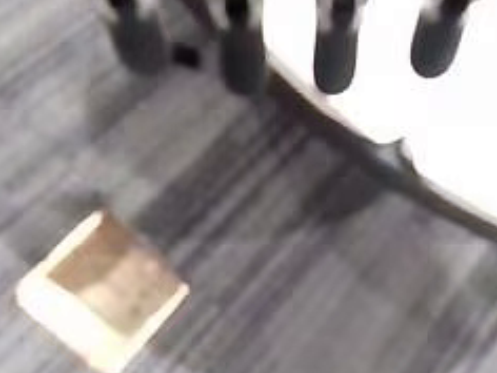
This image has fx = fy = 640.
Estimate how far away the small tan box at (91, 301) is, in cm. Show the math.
Real span ≈ 11.9 cm
Edges: (59, 339), (143, 242)
Span in pixels = √((143 - 59)² + (339 - 242)²) = 128 px
Distance from the camera = focal length × real span / span in pixels = 640 × 11.9 / 128 = 59.5 cm
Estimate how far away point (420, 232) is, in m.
0.74
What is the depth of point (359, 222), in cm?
71.7
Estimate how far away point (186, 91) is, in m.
0.67
